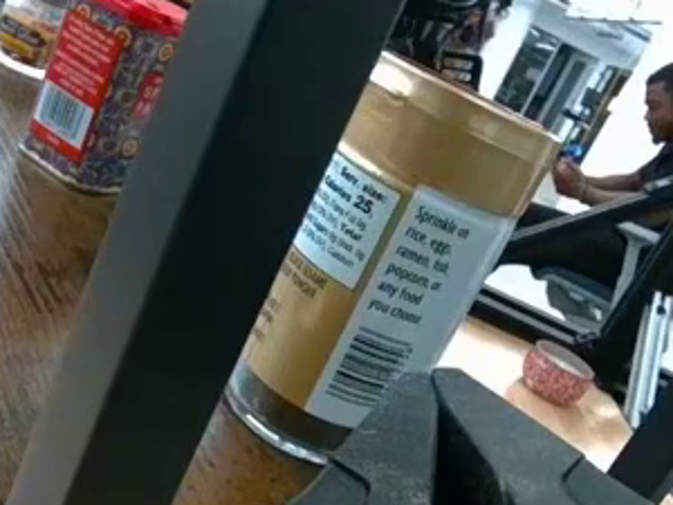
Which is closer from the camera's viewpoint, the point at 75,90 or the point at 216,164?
the point at 216,164

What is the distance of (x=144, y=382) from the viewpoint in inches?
3.93

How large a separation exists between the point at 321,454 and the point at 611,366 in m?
0.66

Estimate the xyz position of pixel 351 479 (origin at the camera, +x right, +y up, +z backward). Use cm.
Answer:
(0.1, -2.2, -7.0)

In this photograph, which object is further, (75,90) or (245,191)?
(75,90)

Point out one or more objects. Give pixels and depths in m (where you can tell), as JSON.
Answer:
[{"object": "tan-lidded jar", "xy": [393, 250]}, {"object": "red tin", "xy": [95, 66], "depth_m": 0.312}]

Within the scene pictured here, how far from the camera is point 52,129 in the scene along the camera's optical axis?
0.33 meters

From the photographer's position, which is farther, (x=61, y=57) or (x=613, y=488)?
(x=61, y=57)

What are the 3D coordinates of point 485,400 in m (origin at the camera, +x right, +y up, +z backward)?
(0.019, -0.019, -0.090)

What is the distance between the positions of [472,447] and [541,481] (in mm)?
13

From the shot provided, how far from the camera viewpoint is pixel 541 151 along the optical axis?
0.648ft

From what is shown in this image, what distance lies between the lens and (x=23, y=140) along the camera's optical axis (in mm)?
332

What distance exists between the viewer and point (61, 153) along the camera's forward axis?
0.32 m

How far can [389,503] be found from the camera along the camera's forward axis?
0.07 m

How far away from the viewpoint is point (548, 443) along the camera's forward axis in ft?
0.25

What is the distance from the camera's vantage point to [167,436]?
0.341ft

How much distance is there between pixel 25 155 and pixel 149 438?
0.849 ft

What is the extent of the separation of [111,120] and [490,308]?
56.3 centimetres
